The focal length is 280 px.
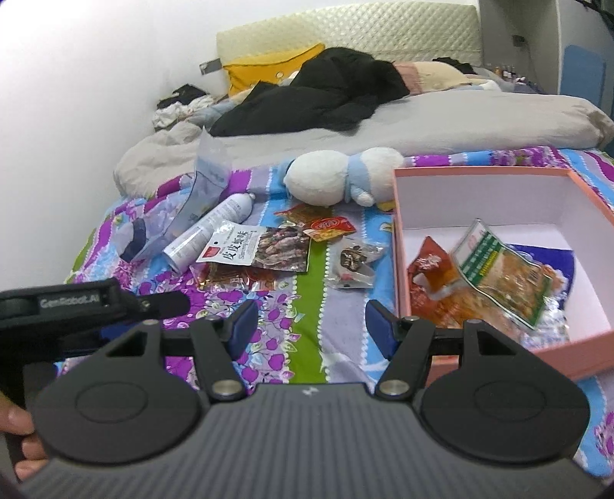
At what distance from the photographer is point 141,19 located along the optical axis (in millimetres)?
1263

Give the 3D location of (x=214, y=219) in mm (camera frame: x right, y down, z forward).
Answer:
(-187, -33, 530)

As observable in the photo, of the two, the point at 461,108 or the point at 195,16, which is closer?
the point at 461,108

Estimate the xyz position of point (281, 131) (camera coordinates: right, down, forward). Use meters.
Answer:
(-0.086, -0.305, 0.794)

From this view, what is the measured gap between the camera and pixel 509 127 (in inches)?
23.28

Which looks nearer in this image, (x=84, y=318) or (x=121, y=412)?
(x=121, y=412)

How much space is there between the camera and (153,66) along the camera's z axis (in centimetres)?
152.7

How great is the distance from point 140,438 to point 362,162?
503mm

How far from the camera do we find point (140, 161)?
0.804 metres

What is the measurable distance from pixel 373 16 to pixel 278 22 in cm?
62.6

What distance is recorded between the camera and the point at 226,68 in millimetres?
1574

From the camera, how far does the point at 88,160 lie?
3.473 feet

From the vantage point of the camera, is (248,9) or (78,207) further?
(248,9)

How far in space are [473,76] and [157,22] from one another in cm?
213.8

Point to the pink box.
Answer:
[403,245]

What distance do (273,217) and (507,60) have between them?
2.154m

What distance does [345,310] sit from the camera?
37.2 cm

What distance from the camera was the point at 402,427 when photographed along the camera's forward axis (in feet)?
0.141
